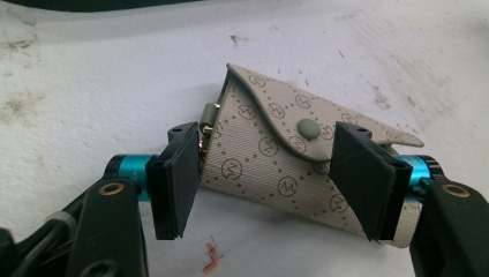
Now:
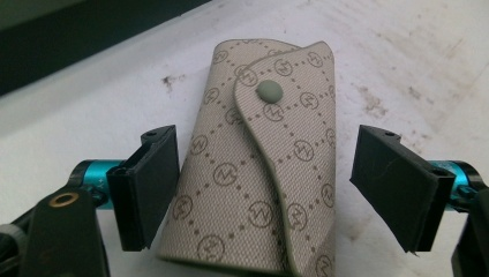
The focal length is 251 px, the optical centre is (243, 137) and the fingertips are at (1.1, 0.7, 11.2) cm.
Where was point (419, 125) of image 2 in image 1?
[411, 122]
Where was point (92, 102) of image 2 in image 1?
[176, 35]
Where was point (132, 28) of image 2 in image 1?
out of view
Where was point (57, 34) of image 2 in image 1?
out of view
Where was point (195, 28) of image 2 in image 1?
[257, 9]
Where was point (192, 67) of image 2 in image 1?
[253, 34]
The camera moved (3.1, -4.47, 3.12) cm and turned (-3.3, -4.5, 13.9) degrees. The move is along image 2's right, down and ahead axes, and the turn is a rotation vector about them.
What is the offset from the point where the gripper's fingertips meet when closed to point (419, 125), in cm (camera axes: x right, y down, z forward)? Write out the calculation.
In image 1: (411, 122)
Lens distortion: small
With the camera's turn undone = (411, 122) rotated by (3.3, 4.5, -13.9) degrees = (432, 61)
Shift in y = 61 - 125 = -64 px
Pixels from centre = 61 - 137 = -76 px
Depth = (focal length × move down - pixels from centre × move ahead) / shift = (251 × (-4.47) - (-76) × 3.12) / (-64) = (-1121.97 - (-237.12)) / (-64) = -884.85 / (-64) = 13.8 cm
Right of the camera = (x - centre x) × depth / focal length = (419 - 243) × 13.8 / 251 = 9.7 cm
Down from the camera = (y - centre y) × depth / focal length = (125 - 137) × 13.8 / 251 = -0.7 cm
From the fingertips = (right, down, depth) - fingertips = (9.7, -0.7, 13.8) - (1.1, 0.7, 11.2) = (8.6, -1.4, 2.6) cm
Between the fingers? no
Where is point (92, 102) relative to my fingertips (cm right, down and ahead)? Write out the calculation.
In image 1: (176, 35)
Lens distortion: small
With the camera's turn undone = (176, 35) rotated by (3.3, 4.5, -13.9) degrees = (171, 37)
Shift in x = 171 - 92 = 79 px
Pixels from centre = 171 - 243 = -72 px
Depth = (focal length × move right - pixels from centre × move ahead) / shift = (251 × 3.1 - (-72) × 3.12) / 79 = (778.1 - (-224.64)) / 79 = 1002.74 / 79 = 12.7 cm
Right of the camera = (x - centre x) × depth / focal length = (92 - 243) × 12.7 / 251 = -7.6 cm
Down from the camera = (y - centre y) × depth / focal length = (102 - 137) × 12.7 / 251 = -1.8 cm
From the fingertips = (right, down, depth) - fingertips = (-7.6, -1.8, 12.7) - (1.1, 0.7, 11.2) = (-8.7, -2.5, 1.5) cm
Between the fingers? no
